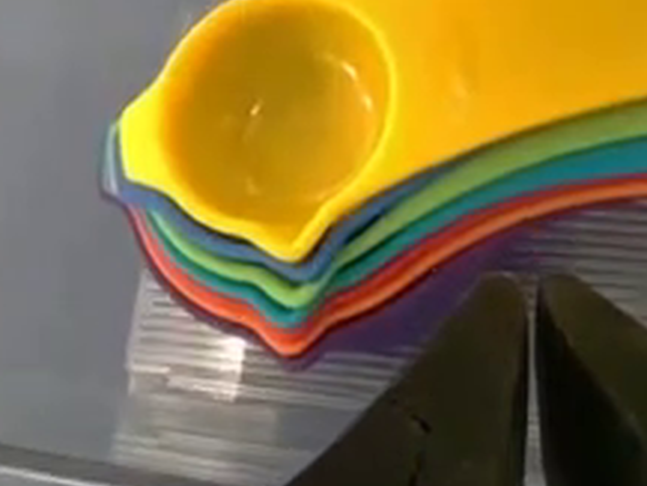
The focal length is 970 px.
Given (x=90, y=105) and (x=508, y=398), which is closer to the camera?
(x=508, y=398)

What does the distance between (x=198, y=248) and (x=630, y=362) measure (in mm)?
132

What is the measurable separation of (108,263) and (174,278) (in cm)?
8.7

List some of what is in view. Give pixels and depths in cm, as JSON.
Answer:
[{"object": "measuring cups", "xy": [433, 153], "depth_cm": 18.2}]

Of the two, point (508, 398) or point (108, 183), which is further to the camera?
point (108, 183)

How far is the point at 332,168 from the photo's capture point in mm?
202

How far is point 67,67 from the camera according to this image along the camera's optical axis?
315 mm

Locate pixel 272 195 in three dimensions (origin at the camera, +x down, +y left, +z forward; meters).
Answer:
(-0.010, 0.010, 0.202)

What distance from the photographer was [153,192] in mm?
203

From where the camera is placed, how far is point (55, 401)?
0.29 m

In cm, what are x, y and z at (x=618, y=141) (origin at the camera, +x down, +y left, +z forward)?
(-1.9, -5.7, 18.0)

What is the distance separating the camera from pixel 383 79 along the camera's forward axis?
0.621 ft

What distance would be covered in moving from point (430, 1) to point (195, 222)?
6.4 centimetres

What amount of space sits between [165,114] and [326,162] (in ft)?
0.11

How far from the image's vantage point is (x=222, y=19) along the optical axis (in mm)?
206

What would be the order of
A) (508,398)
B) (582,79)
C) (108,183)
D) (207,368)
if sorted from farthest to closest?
(207,368), (108,183), (582,79), (508,398)

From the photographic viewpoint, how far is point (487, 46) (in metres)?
0.18

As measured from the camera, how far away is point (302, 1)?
19.8 centimetres
